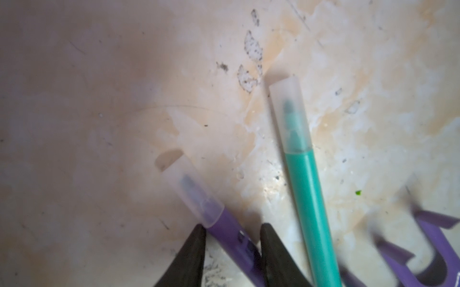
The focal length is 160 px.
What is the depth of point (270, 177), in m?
0.097
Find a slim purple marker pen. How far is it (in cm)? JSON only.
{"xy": [179, 172], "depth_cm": 9.1}
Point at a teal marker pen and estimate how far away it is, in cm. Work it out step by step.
Position in the image: (313, 218)
Endpoints: (292, 186), (319, 181)
Apparent span = √((319 - 292)² + (186 - 181)²) = 27 px
True span ≈ 1.4 cm
Depth = focal length · true span / apparent span = 160 · 1.4 / 27 = 8.3 cm
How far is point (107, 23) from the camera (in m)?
0.080
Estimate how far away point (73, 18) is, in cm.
7.9
